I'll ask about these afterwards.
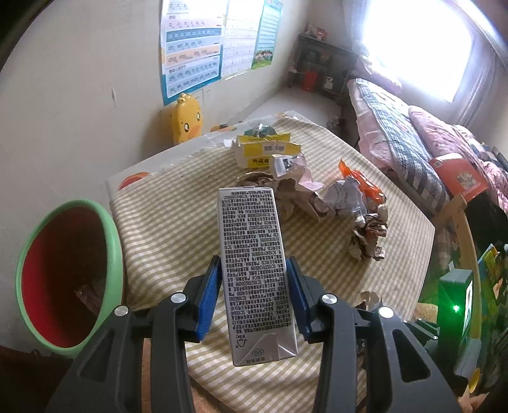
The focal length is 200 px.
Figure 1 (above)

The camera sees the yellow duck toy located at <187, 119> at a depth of 0.627 meters.
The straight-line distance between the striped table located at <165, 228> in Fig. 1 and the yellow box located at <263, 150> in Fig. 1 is 0.200 meters.
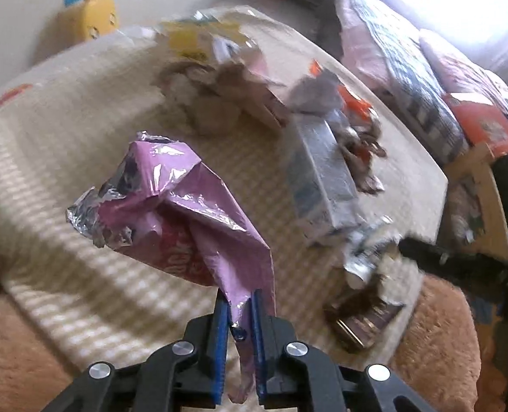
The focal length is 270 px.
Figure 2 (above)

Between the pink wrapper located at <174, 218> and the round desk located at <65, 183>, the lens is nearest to the pink wrapper.
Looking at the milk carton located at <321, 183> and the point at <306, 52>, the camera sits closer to the milk carton located at <321, 183>.
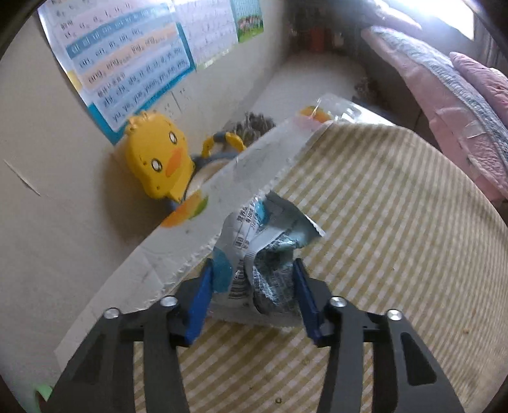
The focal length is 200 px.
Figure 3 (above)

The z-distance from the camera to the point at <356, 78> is 1.156 meters.
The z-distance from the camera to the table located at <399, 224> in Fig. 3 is 0.136 meters.
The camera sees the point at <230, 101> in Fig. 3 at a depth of 0.816 meters.
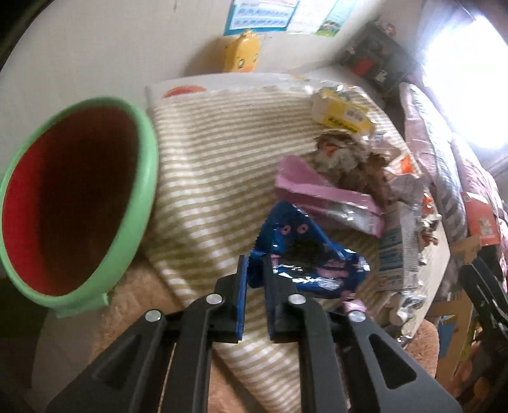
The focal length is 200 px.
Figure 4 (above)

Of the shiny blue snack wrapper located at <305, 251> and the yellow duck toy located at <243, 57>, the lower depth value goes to the shiny blue snack wrapper.
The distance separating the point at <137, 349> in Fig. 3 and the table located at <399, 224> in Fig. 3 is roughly 0.243 meters.
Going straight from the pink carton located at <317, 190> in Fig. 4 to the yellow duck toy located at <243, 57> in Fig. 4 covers 0.589 meters.
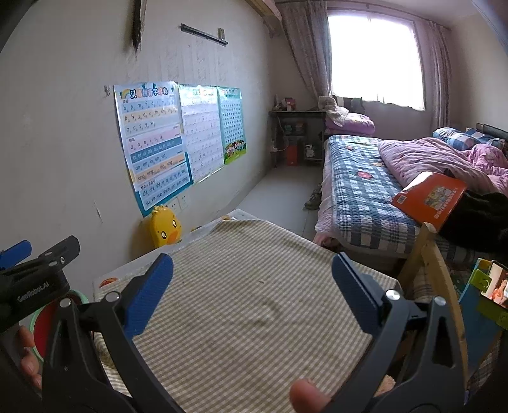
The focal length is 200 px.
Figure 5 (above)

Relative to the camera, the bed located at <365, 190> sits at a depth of 0.635 meters.
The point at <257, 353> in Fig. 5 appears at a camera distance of 0.240 meters.
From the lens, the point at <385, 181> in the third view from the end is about 0.157 meters away.
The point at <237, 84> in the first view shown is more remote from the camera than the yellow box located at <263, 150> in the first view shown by 0.662 meters.
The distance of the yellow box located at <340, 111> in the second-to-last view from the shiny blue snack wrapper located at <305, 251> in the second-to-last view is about 0.228 meters.
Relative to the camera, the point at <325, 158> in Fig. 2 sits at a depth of 0.218 meters.
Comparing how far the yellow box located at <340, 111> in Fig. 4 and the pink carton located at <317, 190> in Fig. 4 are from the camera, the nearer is the pink carton.
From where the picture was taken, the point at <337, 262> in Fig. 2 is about 0.236 meters away.
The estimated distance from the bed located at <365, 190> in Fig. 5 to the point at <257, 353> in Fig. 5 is 0.630 meters.
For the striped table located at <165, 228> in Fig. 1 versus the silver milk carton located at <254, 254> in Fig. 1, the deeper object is the striped table.
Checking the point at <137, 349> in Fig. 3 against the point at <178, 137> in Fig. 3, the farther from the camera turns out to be the point at <178, 137> in Fig. 3.
